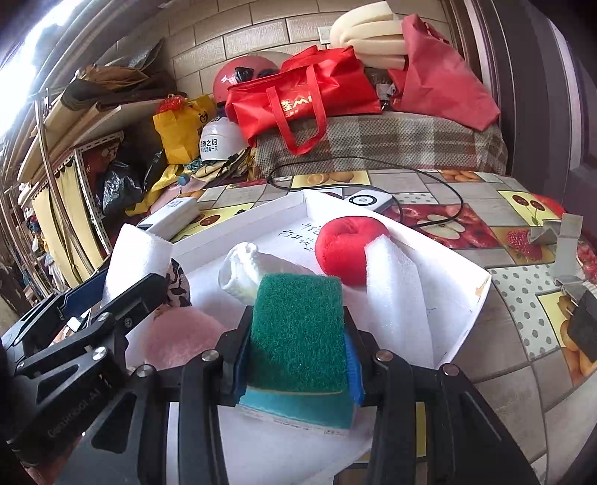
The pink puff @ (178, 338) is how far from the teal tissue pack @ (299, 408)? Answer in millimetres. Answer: 86 mm
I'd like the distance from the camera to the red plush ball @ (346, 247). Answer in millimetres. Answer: 173 mm
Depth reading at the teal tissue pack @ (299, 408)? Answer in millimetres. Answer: 96 mm
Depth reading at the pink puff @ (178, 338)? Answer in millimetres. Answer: 127 mm
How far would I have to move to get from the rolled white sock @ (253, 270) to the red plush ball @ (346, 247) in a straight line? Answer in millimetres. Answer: 78 mm
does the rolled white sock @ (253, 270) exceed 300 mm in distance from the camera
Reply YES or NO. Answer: NO
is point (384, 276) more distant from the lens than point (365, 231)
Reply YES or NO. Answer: NO
